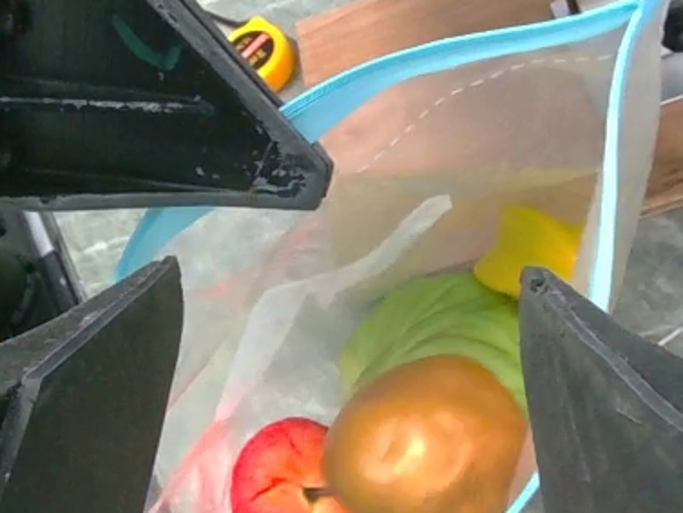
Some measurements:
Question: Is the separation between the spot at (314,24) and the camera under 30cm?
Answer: no

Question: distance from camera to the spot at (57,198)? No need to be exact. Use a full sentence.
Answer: The spot at (57,198) sits 18cm from the camera.

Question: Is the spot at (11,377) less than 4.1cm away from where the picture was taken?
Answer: no

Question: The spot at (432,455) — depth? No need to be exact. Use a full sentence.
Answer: The spot at (432,455) lies at roughly 33cm from the camera.

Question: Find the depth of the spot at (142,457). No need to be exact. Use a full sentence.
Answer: The depth of the spot at (142,457) is 13cm.

